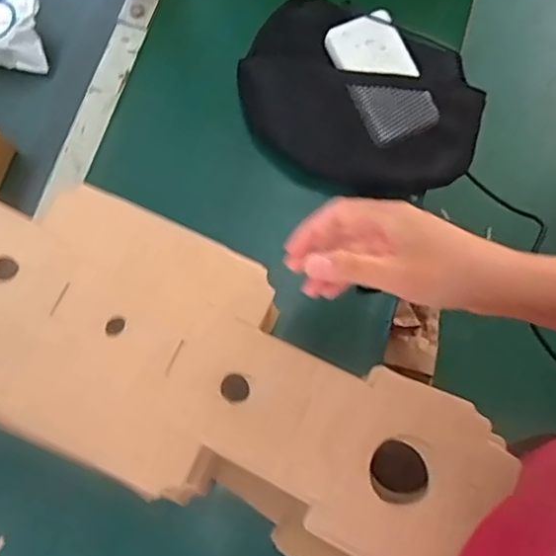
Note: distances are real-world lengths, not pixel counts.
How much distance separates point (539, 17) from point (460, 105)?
1.09 meters

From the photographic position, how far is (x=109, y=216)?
48.9cm

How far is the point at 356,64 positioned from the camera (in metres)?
0.63

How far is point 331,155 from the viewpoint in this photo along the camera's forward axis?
0.63 meters

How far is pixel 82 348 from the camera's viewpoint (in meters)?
0.47

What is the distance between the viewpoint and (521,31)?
1.51m

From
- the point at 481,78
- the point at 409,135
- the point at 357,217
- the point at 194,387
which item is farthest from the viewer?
the point at 481,78

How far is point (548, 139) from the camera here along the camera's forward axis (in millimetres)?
1677

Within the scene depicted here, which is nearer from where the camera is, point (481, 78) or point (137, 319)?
point (137, 319)

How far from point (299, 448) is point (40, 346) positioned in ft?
0.70

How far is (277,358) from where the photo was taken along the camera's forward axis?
0.48 meters

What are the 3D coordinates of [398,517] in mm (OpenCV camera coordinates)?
(85, 170, 452)

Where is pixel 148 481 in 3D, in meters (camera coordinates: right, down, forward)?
(-0.095, 0.149, 0.453)

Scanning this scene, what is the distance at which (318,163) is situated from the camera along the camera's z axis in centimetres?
63.6

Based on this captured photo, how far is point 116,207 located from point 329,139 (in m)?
0.24

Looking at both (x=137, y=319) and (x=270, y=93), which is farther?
(x=270, y=93)

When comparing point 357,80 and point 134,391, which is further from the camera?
point 357,80

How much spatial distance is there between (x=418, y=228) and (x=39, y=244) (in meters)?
0.30

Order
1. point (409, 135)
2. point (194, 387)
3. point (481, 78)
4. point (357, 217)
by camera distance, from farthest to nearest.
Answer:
point (481, 78) → point (409, 135) → point (194, 387) → point (357, 217)

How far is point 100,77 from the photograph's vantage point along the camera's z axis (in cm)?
67.1

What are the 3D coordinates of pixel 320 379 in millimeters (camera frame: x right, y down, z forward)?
(32, 77, 475)

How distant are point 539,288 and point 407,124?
281 millimetres

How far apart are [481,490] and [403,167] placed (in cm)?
31.1
